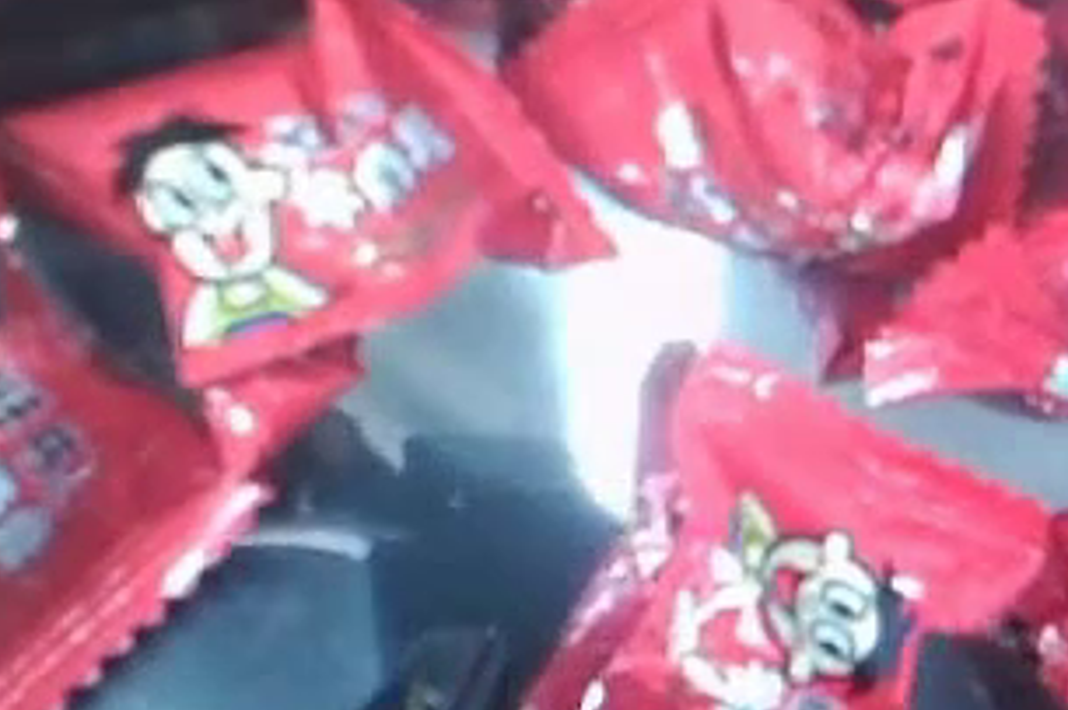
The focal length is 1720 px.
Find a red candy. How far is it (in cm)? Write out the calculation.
Location: (302, 190)
Edges: (158, 281), (486, 73)
Size in pixels = √((486 − 158)² + (281 − 73)²) = 388 px
True size ≈ 2.5 cm
Depth = focal length × true size / size in pixels = 1720 × 2.5 / 388 = 11.1 cm
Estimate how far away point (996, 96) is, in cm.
12.4
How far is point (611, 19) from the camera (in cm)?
11.6
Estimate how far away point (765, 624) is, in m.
0.12
